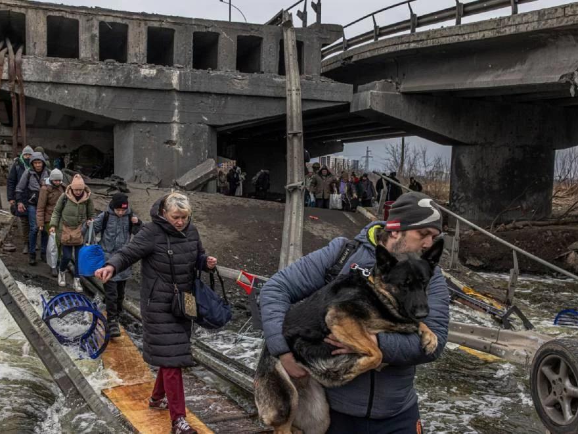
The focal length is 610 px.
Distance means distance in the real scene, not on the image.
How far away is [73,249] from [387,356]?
7185 mm

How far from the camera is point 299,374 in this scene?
248 cm

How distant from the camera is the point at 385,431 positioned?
2.47 m

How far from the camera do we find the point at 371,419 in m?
2.44

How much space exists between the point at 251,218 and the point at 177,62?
16.2ft

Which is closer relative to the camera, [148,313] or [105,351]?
[148,313]

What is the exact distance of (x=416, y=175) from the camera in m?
47.9

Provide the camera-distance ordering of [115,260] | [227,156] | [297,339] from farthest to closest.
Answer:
[227,156] > [115,260] > [297,339]

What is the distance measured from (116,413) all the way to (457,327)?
137 inches

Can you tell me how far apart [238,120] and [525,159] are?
29.0 ft

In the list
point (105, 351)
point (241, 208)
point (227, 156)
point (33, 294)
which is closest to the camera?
point (105, 351)

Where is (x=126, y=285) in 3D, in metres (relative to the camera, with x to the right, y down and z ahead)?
(-2.63, 1.11, 9.73)

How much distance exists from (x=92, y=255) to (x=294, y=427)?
4.05 m

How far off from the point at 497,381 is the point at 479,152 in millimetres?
12441

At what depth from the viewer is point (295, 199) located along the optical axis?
36.6ft

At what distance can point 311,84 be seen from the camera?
1638 centimetres

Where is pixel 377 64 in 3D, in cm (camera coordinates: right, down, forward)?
(266, -458, 1836)

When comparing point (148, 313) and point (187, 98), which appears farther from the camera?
point (187, 98)

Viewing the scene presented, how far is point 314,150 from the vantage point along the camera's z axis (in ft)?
105

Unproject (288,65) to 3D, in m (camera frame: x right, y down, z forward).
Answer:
(-0.03, -3.54, 14.20)

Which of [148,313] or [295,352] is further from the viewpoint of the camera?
[148,313]

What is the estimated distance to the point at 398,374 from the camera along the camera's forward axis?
8.13ft

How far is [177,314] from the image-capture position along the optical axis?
4.42 m
